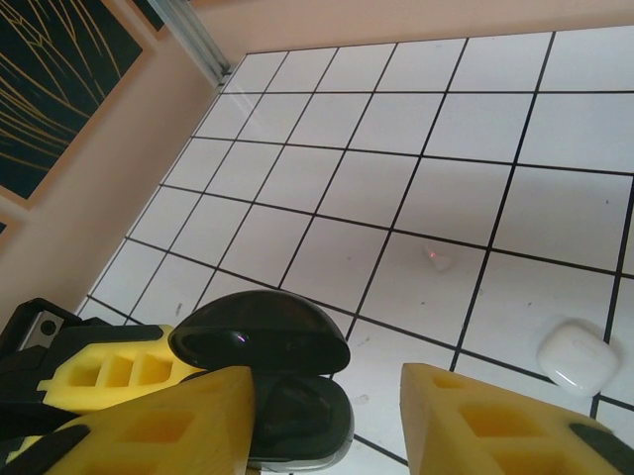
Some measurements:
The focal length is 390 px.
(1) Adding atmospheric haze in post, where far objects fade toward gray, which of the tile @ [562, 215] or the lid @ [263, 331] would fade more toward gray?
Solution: the tile
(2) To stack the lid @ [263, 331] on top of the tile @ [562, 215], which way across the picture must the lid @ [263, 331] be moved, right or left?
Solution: right
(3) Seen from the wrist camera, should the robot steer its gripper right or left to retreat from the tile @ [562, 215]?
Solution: left
